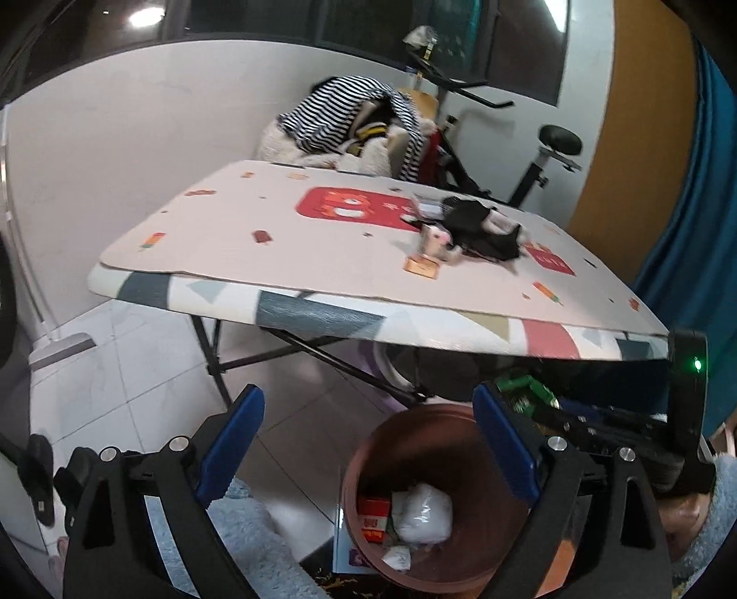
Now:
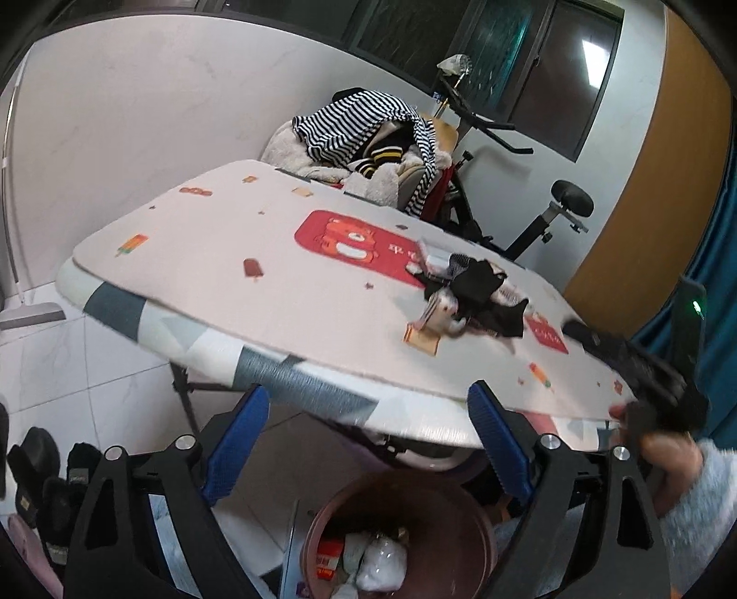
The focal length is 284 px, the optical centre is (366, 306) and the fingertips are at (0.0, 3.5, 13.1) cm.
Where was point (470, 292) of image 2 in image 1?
[461, 224]
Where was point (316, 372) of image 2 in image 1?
[327, 301]
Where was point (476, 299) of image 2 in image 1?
[467, 229]
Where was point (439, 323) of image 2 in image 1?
[435, 253]
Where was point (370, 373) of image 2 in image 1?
[376, 296]
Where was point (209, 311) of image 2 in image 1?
[227, 272]
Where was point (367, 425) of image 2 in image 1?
[378, 338]
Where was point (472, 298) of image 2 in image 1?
[463, 228]
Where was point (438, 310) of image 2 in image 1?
[430, 238]
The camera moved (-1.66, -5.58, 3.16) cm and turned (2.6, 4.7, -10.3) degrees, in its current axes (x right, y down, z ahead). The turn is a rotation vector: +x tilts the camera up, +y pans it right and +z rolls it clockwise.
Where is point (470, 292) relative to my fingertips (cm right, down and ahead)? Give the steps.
Match in image 1: (461, 224)
Lens distortion: too large to triangulate
Depth ≈ 34.6 cm
Right of the camera ≈ 13.3 cm
Down from the camera ≈ -1.8 cm
From the fingertips = (right, down, depth) − fingertips = (13.3, -1.8, 34.6) − (0.0, 3.5, 13.1) = (13.3, -5.3, 21.5) cm
Between the fingers? no
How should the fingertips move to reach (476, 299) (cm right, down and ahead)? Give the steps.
Match in image 1: (467, 229)
Lens distortion: too large to triangulate
Depth ≈ 33.7 cm
Right of the camera ≈ 13.7 cm
Down from the camera ≈ -0.9 cm
From the fingertips = (right, down, depth) − fingertips = (13.7, -0.9, 33.7) − (0.0, 3.5, 13.1) = (13.7, -4.4, 20.6) cm
Between the fingers? no
